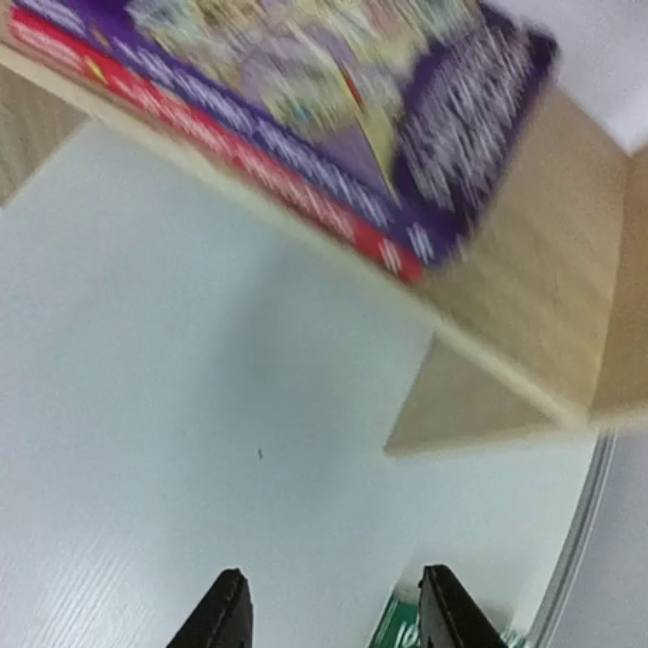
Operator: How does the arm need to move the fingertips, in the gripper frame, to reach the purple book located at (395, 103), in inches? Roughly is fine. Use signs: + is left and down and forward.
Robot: -1, -4, 5
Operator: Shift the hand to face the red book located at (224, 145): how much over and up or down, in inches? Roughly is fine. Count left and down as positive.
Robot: 1, -3
